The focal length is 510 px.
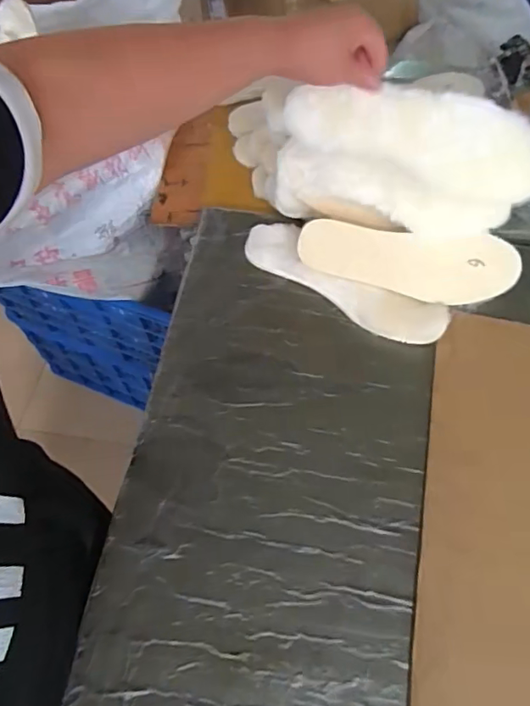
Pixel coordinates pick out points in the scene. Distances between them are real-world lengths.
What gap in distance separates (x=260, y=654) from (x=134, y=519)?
17.0 cm

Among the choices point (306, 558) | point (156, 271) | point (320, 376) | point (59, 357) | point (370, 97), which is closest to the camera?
point (370, 97)

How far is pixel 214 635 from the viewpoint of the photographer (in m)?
0.50

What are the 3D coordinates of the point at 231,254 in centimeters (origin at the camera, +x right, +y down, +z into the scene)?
(-4.7, -13.7, 69.0)

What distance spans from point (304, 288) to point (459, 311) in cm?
19.8

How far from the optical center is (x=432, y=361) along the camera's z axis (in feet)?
2.04

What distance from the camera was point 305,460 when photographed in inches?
22.63

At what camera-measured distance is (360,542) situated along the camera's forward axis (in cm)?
54.0

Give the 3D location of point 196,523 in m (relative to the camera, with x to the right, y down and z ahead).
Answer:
(-0.069, 0.168, 0.543)

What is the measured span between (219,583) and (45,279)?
554mm

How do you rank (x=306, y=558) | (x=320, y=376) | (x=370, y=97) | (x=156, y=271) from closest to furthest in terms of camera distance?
(x=370, y=97) → (x=306, y=558) → (x=320, y=376) → (x=156, y=271)

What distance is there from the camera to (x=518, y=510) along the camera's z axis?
545 millimetres

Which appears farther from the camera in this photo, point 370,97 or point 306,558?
point 306,558

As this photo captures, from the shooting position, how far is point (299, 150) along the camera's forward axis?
1.962 ft

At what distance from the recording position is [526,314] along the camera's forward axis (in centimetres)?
64.8

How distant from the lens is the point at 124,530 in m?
0.54

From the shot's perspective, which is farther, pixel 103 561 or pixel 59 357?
pixel 59 357

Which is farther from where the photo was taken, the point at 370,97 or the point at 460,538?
the point at 460,538

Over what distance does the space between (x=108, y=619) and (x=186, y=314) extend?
328 millimetres

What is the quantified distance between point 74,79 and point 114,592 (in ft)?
1.47

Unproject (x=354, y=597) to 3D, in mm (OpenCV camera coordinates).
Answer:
(86, 230, 520)

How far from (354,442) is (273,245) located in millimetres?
271

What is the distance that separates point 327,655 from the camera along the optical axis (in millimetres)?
499
